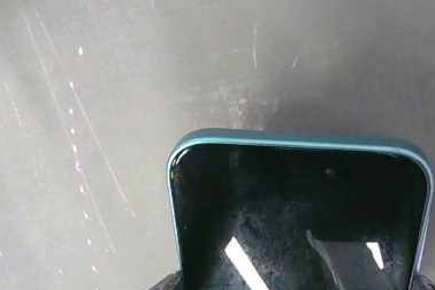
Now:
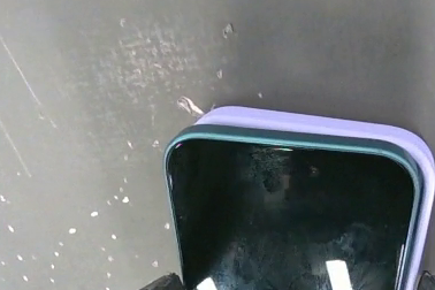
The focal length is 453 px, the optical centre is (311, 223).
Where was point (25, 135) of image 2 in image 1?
[114, 221]
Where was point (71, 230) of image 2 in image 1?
out of view
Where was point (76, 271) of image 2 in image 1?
out of view
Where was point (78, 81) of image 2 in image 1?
[154, 183]
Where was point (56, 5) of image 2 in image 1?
[142, 131]
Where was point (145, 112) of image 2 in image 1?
hidden
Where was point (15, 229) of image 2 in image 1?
out of view
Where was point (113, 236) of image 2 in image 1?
out of view
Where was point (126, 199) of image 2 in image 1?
hidden
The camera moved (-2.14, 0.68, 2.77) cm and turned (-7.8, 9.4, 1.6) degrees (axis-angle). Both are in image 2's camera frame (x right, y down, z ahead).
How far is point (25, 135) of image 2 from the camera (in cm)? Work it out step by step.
Match in image 1: (114, 221)
Lens distortion: small
With the camera's turn undone = (114, 221) rotated by (7.8, -9.4, -1.6) degrees = (14, 163)
Parallax in y = 163 - 135 = 28 px
Pixels from centre = 163 - 223 = -60 px
Depth = (focal length · move down - pixels from centre · move ahead) / parallax = (453 · 0.68 - (-60) · 2.77) / 28 = (308.04 - (-166.2)) / 28 = 474.24 / 28 = 16.9 cm
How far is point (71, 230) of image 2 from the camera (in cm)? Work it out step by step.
Match in image 1: out of view, so can't triangulate
Depth by eye ≈ 18.0 cm
